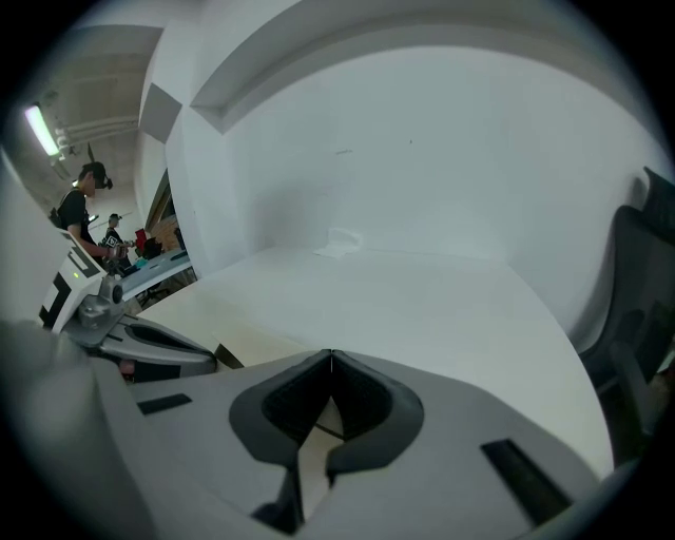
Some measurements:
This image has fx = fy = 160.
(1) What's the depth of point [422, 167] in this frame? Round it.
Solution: 31 cm
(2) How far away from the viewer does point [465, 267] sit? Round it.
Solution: 31 cm
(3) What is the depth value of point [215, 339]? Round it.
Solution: 20 cm
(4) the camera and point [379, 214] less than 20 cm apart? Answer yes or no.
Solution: no
